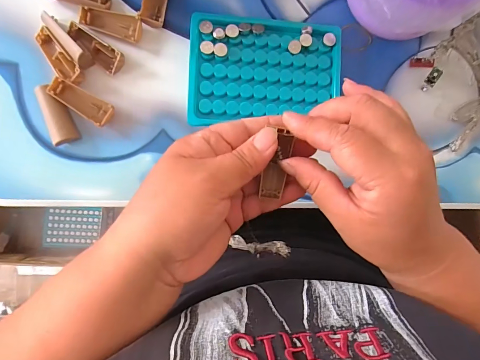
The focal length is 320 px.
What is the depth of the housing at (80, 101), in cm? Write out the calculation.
Opposite edges: (48, 85), (110, 118)
Actual size: about 5.9 cm
Size in pixels = sqrt((110 - 48)^2 + (118 - 85)^2) = 70 px
Distance from the camera = focal length * actual size / size in pixels = 320 * 5.9 / 70 = 27.0 cm
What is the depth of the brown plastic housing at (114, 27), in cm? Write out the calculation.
Opposite edges: (78, 18), (142, 31)
Actual size: about 5.6 cm
Size in pixels = sqrt((142 - 78)^2 + (31 - 18)^2) = 65 px
Distance from the camera = focal length * actual size / size in pixels = 320 * 5.6 / 65 = 27.6 cm
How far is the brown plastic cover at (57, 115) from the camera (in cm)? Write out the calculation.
Opposite edges: (47, 84), (68, 143)
Actual size: about 5.1 cm
Size in pixels = sqrt((68 - 47)^2 + (143 - 84)^2) = 63 px
Distance from the camera = focal length * actual size / size in pixels = 320 * 5.1 / 63 = 25.9 cm
